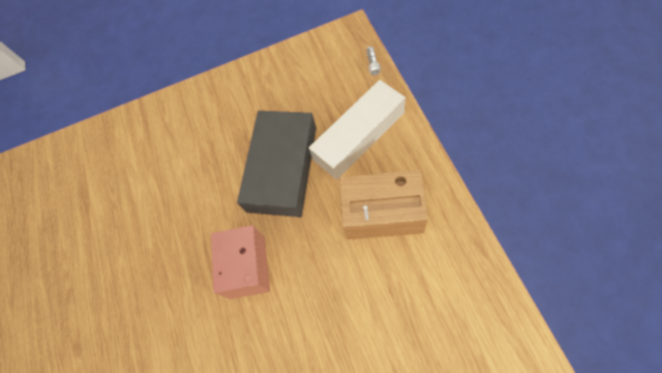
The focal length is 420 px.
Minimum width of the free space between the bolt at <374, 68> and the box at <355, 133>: 5 cm
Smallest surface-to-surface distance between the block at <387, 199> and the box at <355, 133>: 3 cm
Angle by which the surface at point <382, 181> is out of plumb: 90°
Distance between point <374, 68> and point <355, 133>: 17 cm
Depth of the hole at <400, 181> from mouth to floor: 2 cm
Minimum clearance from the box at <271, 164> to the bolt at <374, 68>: 16 cm
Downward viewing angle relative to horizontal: 66°
